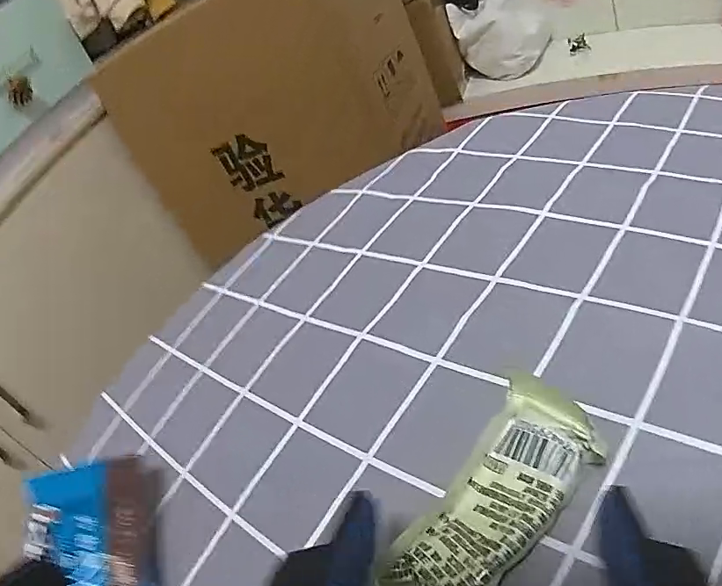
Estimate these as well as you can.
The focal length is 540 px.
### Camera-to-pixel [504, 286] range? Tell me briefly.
I'd estimate 18 centimetres.

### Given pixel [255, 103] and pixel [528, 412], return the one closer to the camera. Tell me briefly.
Pixel [528, 412] is closest.

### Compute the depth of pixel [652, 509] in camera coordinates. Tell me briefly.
That's 11 centimetres.

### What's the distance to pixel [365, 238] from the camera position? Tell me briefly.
It's about 24 centimetres away.

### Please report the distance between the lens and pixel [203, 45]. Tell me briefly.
Around 71 centimetres.

